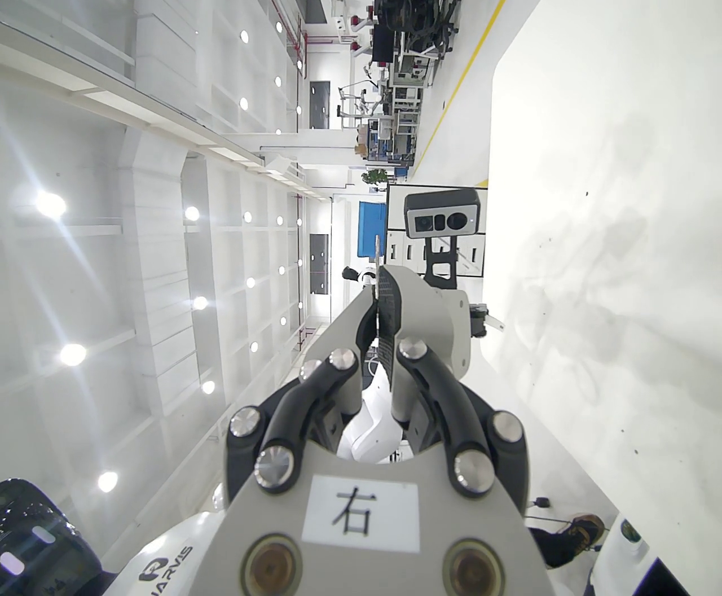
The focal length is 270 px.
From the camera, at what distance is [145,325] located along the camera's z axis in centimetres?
313.6

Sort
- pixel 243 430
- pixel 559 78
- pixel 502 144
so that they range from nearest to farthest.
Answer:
pixel 243 430
pixel 559 78
pixel 502 144

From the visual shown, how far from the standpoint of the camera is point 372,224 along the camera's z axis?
2.13 meters

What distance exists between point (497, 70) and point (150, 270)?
4.00 meters

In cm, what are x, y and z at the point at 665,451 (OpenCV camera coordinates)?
(22.8, 13.0, 19.6)

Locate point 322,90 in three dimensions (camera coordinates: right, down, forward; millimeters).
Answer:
(-1162, -4534, 6023)

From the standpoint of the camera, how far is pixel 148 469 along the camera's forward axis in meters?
3.12

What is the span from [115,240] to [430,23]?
4894mm

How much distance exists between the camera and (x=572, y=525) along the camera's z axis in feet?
2.94

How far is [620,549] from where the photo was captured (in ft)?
1.68

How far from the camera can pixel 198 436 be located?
3916 mm

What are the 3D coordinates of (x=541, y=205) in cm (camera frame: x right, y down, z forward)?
(23.2, -11.3, 37.1)

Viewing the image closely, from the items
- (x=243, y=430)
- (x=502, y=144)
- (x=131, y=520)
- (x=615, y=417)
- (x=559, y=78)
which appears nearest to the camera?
(x=243, y=430)

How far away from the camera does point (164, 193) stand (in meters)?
3.27

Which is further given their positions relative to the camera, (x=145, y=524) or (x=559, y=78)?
(x=145, y=524)

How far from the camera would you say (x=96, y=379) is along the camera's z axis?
8.717 ft

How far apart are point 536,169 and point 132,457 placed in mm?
4613

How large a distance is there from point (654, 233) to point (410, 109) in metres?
5.85

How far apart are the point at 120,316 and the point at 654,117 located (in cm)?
429.7

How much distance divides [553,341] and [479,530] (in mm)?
369

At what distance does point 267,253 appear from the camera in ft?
18.40

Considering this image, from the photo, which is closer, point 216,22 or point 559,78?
point 559,78
